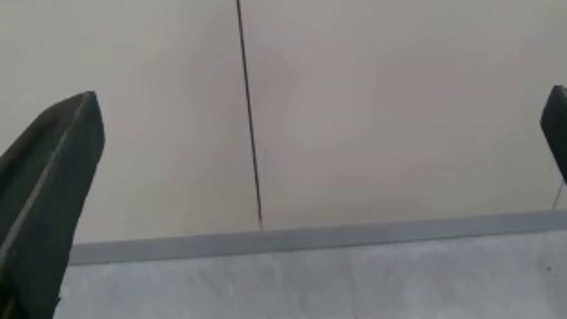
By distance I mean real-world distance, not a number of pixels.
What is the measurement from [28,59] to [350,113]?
14.21 inches

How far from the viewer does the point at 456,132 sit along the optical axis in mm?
734

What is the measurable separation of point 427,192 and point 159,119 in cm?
37.8

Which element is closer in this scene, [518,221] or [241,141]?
[241,141]

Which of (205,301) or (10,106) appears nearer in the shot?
(10,106)

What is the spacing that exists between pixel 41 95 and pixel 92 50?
8.6cm

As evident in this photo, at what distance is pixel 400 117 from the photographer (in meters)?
0.709

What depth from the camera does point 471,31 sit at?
2.072ft

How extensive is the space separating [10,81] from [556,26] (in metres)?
0.594

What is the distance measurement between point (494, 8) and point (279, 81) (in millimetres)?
242

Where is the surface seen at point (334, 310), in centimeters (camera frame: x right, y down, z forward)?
(7.5, 22.0, 86.8)

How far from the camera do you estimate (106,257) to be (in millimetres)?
915

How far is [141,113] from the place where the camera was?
0.668 meters

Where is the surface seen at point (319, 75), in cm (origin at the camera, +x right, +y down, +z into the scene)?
(4.1, -9.4, 65.5)

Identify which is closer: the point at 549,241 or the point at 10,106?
the point at 10,106

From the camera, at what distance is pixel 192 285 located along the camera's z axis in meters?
0.901

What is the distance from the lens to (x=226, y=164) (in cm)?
73.9

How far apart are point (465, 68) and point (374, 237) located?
14.09 inches

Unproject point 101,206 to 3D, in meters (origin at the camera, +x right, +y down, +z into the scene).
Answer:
(-0.237, 0.061, 0.769)

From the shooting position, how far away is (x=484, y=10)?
613 mm

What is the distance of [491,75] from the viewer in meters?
0.676
